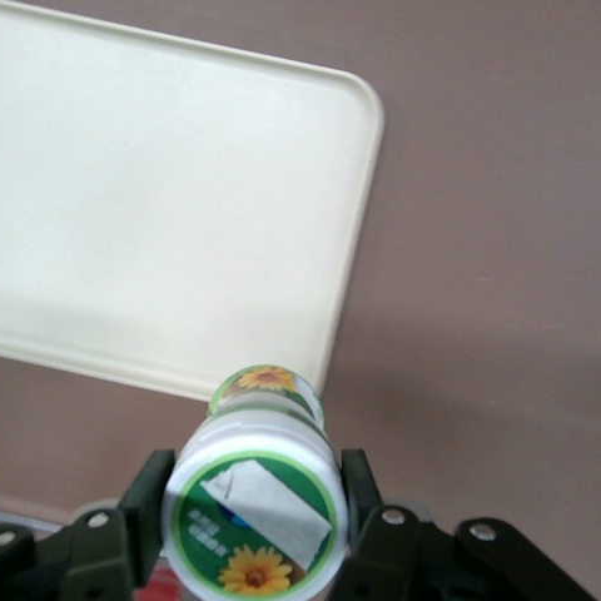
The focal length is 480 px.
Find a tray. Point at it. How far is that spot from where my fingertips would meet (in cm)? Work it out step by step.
Where the fingertips would meet: at (259, 467), depth ≈ 15.5 cm
Tray: at (127, 205), depth ≈ 37.7 cm
Ahead = object depth - fingertip depth = 37.7 - 15.5 = 22.2 cm
Right of the fingertips ≈ -11.8 cm
Down from the fingertips ≈ -12.8 cm
Distance = sqrt(ahead^2 + right^2 + down^2) = sqrt(22.2^2 + (-11.8)^2 + (-12.8)^2) = 28.2 cm
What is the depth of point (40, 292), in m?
0.394
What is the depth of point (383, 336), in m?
0.392
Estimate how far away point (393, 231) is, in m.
0.374
